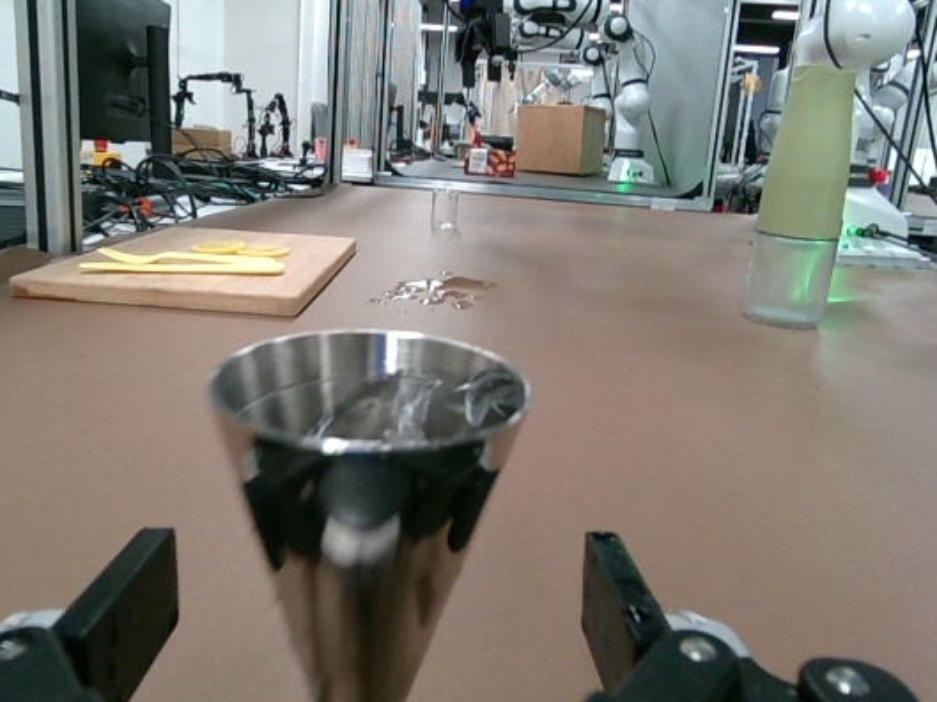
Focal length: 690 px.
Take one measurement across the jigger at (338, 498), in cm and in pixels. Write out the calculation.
True size ≈ 4.7 cm
Endpoints: (230, 453), (465, 552)
Size in the image = √((465 − 230)² + (552 − 453)²) = 255 px
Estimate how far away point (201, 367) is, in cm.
43.1
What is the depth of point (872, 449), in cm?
37.3
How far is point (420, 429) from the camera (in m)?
0.144
